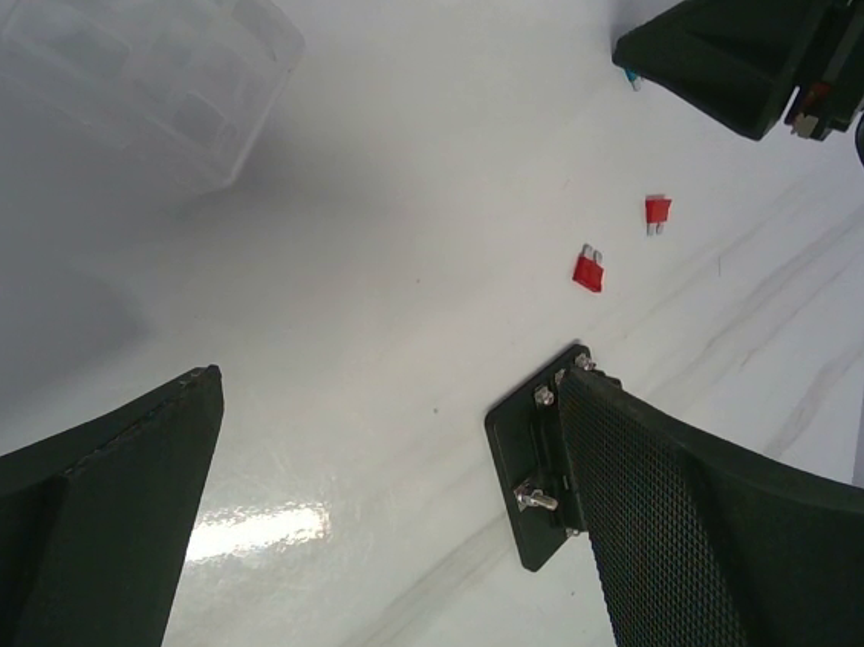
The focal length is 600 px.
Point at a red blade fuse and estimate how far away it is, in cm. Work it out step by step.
Pixel: (589, 273)
Opposite edges: (587, 288), (591, 246)
Size in the image = √((591 − 587)² + (288 − 246)²) = 42 px
Actual size ≈ 2.1 cm
Distance from the camera = focal length × actual size / size in the image = 600 × 2.1 / 42 = 30.0 cm
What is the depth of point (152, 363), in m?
0.165
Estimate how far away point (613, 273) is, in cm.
29.8
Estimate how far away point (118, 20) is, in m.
0.152
